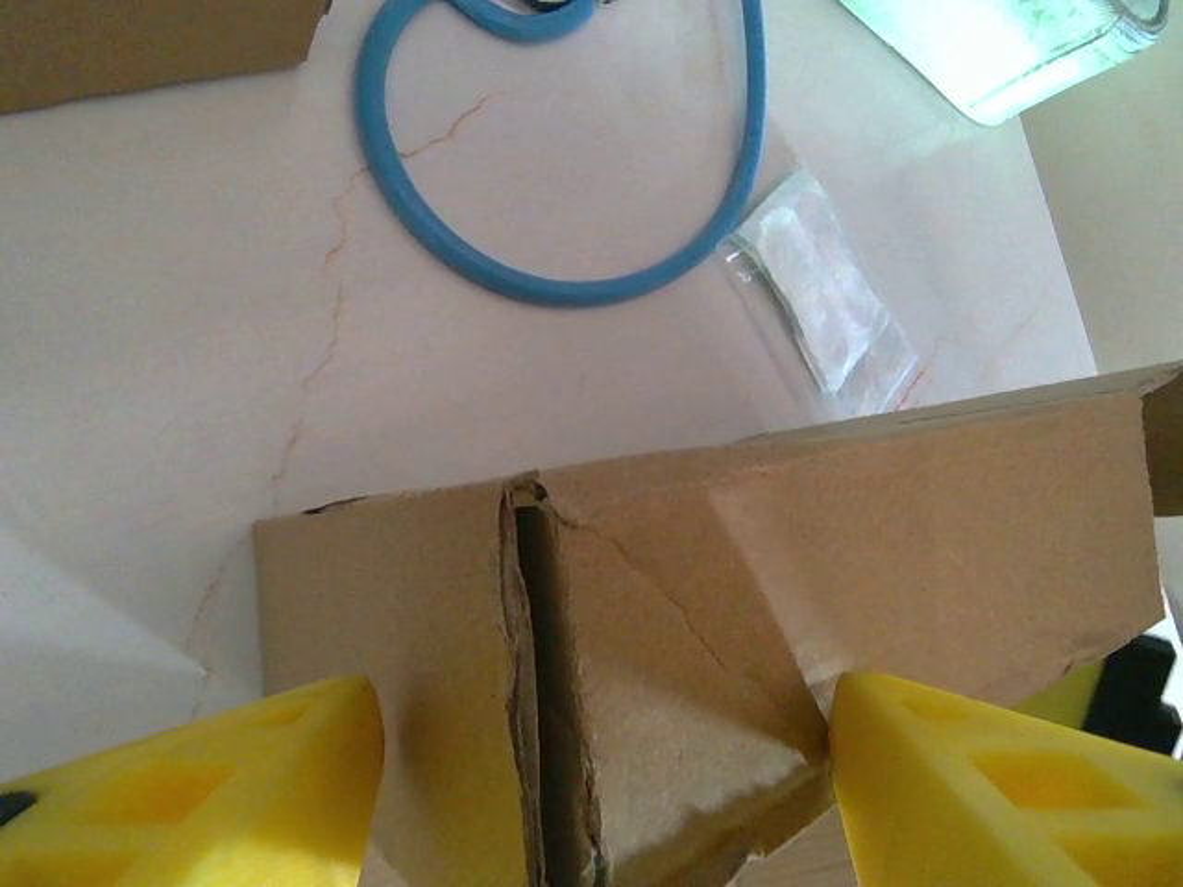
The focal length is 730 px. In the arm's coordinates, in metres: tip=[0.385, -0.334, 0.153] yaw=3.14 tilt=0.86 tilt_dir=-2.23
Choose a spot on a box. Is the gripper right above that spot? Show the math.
Box: pixel (605, 647)
Where the gripper would land: (604, 712)
Gap right in the image ≈ -0.005 m
Gap up in the image ≈ 0.008 m
Image right, in the arm's axes = (cos(yaw), sin(yaw)) = (cos(3.14), sin(3.14)) = (-1.000, 0.002)
Image up, in the arm's axes = (-sin(yaw), cos(yaw)) = (-0.002, -1.000)
Move = gap right · image right + gap up · image up = -0.005 · (-1.000, 0.002) + 0.008 · (-0.002, -1.000) = (0.005, -0.008) m
Goal = tip + move = (0.385, -0.334) + (0.005, -0.008) = (0.390, -0.342) m
Length of the move = √(0.005² + (-0.008)²) = 0.009 m
Lined up (within 0.02 m)? 0.009 < 0.02, so yes
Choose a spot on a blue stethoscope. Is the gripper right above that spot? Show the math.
Blue stethoscope: pixel (450, 248)
Where the gripper would land: (604, 712)
Gap right in the image ≈ 0.027 m, ignoring height (the point only appears left of the landing spot because of the viewpoint)
Gap up in the image ≈ 0.121 m
Image right, in the arm's axes = (cos(yaw), sin(yaw)) = (cos(3.14), sin(3.14)) = (-1.000, 0.002)
Image up, in the arm's axes = (-sin(yaw), cos(yaw)) = (-0.002, -1.000)
Move = gap right · image right + gap up · image up = 0.027 · (-1.000, 0.002) + 0.121 · (-0.002, -1.000) = (-0.027, -0.121) m
Goal = tip + move = (0.385, -0.334) + (-0.027, -0.121) = (0.358, -0.455) m
Length of the move = √((-0.027)² + (-0.121)²) = 0.124 m
Lined up (within 0.02 m)? 0.124 ≥ 0.02, so no
